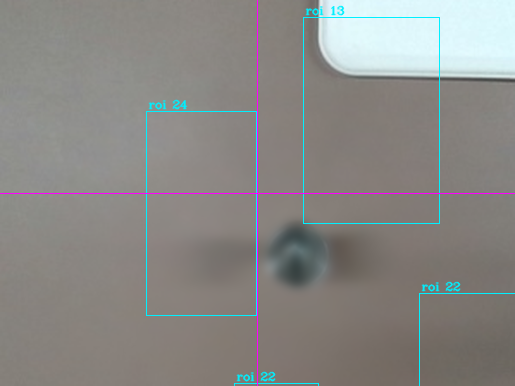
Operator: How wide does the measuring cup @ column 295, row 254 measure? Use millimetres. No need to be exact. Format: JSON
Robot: {"result_mm": 60}
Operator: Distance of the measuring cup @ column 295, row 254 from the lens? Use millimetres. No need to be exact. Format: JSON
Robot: {"result_mm": 616}
